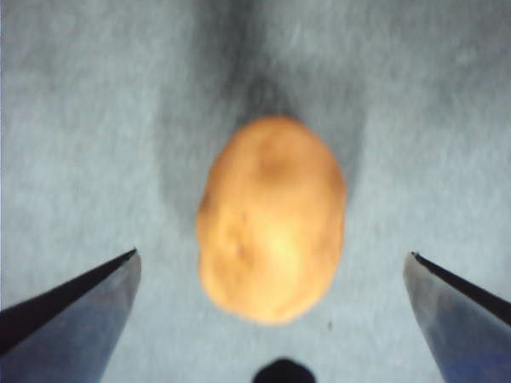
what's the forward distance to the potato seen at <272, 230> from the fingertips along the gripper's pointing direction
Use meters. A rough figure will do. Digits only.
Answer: 0.01
